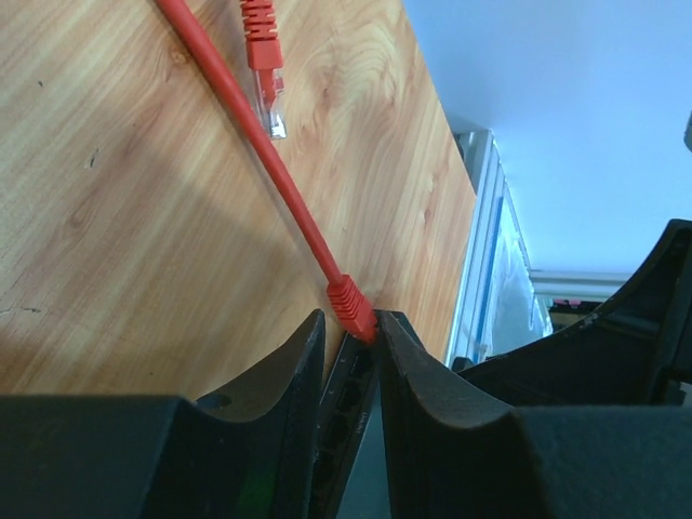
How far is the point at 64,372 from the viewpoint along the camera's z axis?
9.3 centimetres

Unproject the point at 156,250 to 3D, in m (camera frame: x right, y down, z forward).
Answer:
(-0.052, -0.003, 0.111)

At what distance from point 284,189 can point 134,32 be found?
5.9cm

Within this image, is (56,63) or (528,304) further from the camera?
(528,304)

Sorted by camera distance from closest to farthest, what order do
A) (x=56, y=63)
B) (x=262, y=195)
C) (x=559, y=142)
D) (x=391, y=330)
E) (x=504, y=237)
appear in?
(x=56, y=63), (x=391, y=330), (x=262, y=195), (x=559, y=142), (x=504, y=237)

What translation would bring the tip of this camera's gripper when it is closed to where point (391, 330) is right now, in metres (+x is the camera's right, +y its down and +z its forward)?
(0.012, -0.001, -0.025)

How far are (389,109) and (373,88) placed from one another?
1.9 cm

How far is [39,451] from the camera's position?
0.031 m

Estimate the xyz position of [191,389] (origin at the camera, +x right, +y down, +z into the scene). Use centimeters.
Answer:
(-4.7, 3.7, 12.2)

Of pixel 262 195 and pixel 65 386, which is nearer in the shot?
pixel 65 386

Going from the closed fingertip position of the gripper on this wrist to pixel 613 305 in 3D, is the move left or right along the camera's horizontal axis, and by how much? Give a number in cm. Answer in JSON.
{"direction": "right", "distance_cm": 9.2}

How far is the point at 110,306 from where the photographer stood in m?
0.102

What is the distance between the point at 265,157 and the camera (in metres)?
0.135

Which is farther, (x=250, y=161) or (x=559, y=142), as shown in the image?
(x=559, y=142)

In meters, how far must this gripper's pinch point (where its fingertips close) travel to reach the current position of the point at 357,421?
0.042

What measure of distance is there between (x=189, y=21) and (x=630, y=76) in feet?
1.116

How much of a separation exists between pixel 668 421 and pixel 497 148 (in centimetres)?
42.4

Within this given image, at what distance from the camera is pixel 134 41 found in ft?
0.343

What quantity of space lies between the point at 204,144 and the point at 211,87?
1.7 centimetres

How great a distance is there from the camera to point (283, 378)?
0.087 meters

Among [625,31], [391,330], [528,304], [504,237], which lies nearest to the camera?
[391,330]

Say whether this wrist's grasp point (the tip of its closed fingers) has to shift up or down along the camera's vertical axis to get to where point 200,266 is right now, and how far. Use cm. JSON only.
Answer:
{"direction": "up", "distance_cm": 1.9}

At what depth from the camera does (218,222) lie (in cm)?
12.9

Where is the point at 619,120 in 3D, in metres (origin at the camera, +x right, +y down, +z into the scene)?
(0.229, -0.122, 0.359)

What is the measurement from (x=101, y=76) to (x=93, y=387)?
0.073 m

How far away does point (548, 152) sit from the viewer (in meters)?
0.410

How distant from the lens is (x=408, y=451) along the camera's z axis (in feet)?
0.224
